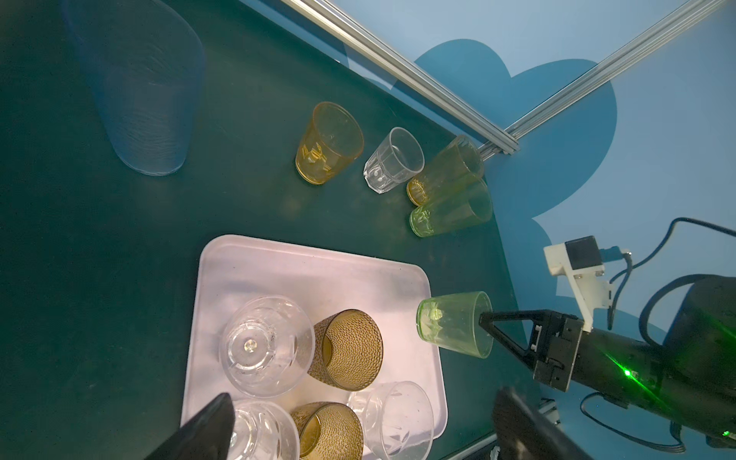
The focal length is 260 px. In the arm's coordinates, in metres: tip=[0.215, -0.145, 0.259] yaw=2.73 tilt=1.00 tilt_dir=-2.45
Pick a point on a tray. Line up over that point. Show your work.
Tray: pixel (331, 281)
Going straight down, the gripper lands at: (230, 380)
Gap right in the image ~ 0.117 m
Gap up in the image ~ 0.119 m
Image right, in the arm's axes = (cos(yaw), sin(yaw)) = (cos(2.73), sin(2.73)) = (-0.916, 0.400)
Image up, in the arm's axes = (-sin(yaw), cos(yaw)) = (-0.400, -0.916)
Move = gap right * image right + gap up * image up = 0.117 * (-0.916, 0.400) + 0.119 * (-0.400, -0.916) = (-0.155, -0.062) m
Goal = tip + move = (0.215, -0.145) + (-0.155, -0.062) = (0.060, -0.207) m
Length of the move = sqrt((-0.155)**2 + (-0.062)**2) = 0.167 m
Already lined up (within 0.02 m)? 0.167 >= 0.02, so no
